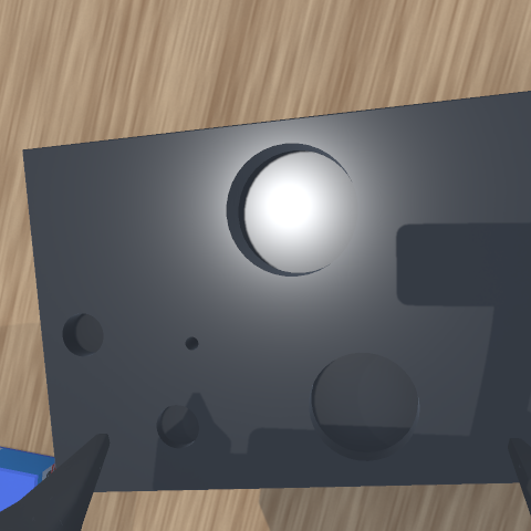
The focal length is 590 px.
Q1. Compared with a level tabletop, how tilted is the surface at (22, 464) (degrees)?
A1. about 90 deg

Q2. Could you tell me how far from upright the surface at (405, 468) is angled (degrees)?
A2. about 90 deg

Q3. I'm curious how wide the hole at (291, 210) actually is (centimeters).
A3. about 4.5 cm

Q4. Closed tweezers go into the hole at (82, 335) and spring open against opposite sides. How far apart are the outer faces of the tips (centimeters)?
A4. about 1.6 cm

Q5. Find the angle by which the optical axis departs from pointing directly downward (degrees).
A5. about 11 deg

